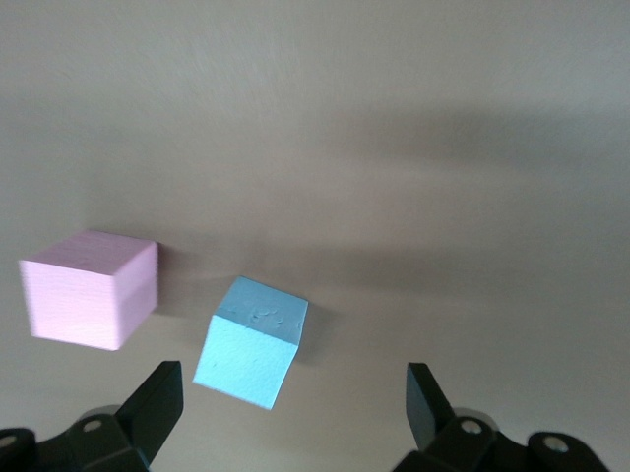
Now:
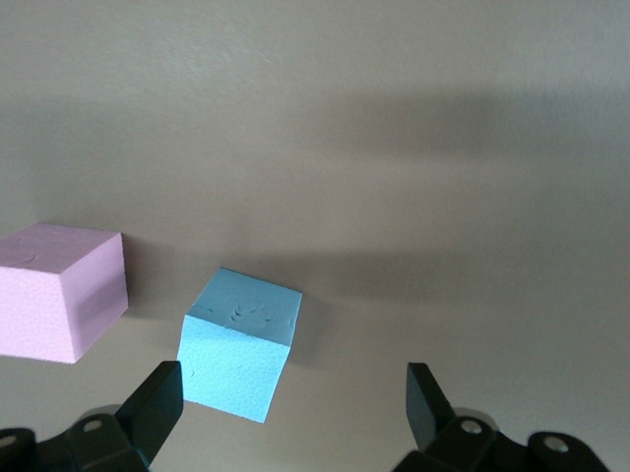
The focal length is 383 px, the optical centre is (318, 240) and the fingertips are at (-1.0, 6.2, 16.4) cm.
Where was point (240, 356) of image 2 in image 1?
[256, 352]
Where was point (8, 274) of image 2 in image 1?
[69, 274]
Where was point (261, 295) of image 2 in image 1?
[274, 301]
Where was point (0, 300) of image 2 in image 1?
[61, 294]
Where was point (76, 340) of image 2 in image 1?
[119, 331]
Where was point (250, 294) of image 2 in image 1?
[265, 300]
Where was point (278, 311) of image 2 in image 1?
[288, 315]
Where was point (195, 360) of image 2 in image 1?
[218, 353]
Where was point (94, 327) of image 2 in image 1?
[132, 321]
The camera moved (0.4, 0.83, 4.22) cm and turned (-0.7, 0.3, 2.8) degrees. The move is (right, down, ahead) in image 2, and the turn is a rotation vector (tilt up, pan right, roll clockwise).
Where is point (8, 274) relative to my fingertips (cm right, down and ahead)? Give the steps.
Match in image 1: (69, 274)
Lens distortion: small
With the camera's turn undone = (69, 274) rotated by (0.7, -0.3, -2.8) degrees = (68, 282)
Disparity in x = 68 - 8 = 60 px
Pixels from centre = 68 - 318 = -250 px
Depth = (focal length * move right - pixels from centre * move ahead) / disparity = (383 * 0.4 - (-250) * 4.22) / 60 = (153.2 - (-1055)) / 60 = 1208.2 / 60 = 20.1 cm
Right of the camera = (x - centre x) * depth / focal length = (8 - 318) * 20.1 / 383 = -16.3 cm
Down from the camera = (y - centre y) * depth / focal length = (274 - 240) * 20.1 / 383 = 1.8 cm
Offset = (right, down, depth) - fingertips = (-16.3, 1.8, 20.1) - (-1.0, 6.2, 16.4) = (-15.3, -4.4, 3.7) cm
Between the fingers? no
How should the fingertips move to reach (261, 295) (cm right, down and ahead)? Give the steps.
Match in image 1: (274, 301)
Lens distortion: small
With the camera's turn undone = (274, 301) rotated by (0.7, -0.3, -2.8) degrees = (275, 298)
Disparity in x = 275 - 261 = 14 px
Pixels from centre = 275 - 318 = -43 px
Depth = (focal length * move right - pixels from centre * move ahead) / disparity = (383 * 0.4 - (-43) * 4.22) / 14 = (153.2 - (-181.46)) / 14 = 334.66 / 14 = 23.9 cm
Right of the camera = (x - centre x) * depth / focal length = (261 - 318) * 23.9 / 383 = -3.6 cm
Down from the camera = (y - centre y) * depth / focal length = (295 - 240) * 23.9 / 383 = 3.4 cm
Offset = (right, down, depth) - fingertips = (-3.6, 3.4, 23.9) - (-1.0, 6.2, 16.4) = (-2.6, -2.8, 7.5) cm
Between the fingers? no
